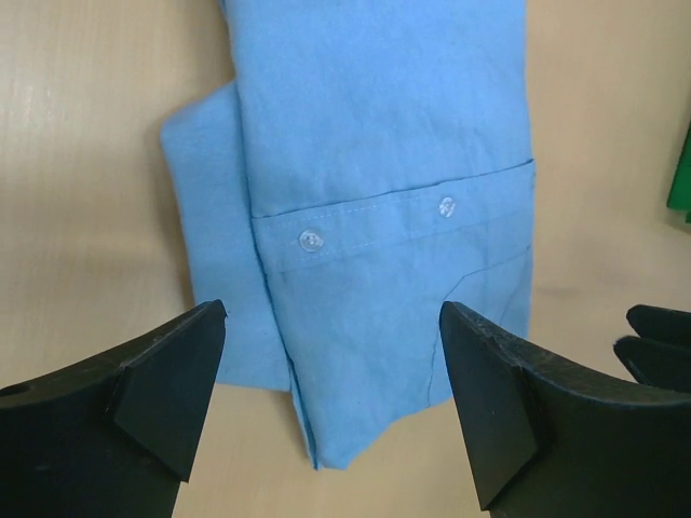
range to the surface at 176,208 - 20 cm.
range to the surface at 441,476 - 35 cm.
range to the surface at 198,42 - 19 cm.
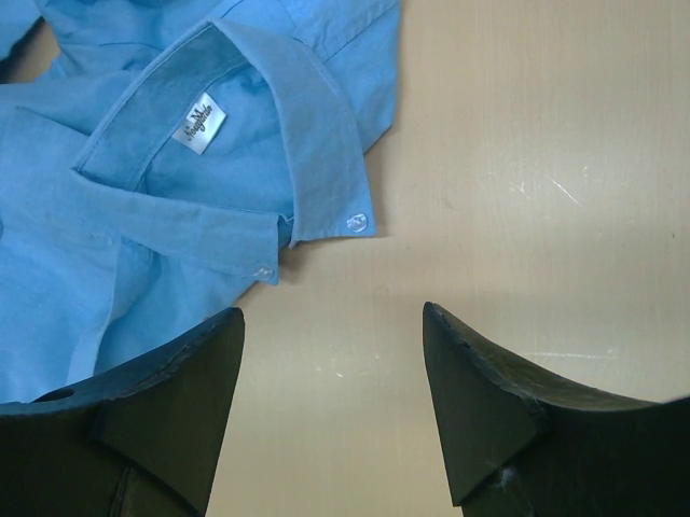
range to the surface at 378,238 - 26 cm.
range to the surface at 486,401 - 8 cm.
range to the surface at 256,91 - 23 cm.
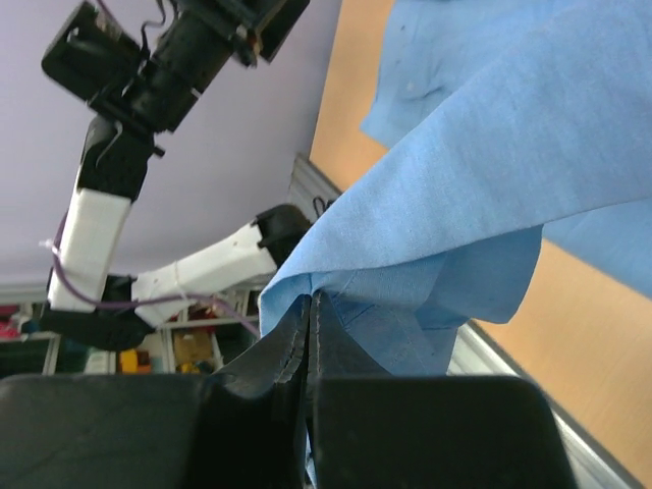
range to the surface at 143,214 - 78 cm.
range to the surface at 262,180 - 84 cm.
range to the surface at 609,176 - 16 cm.
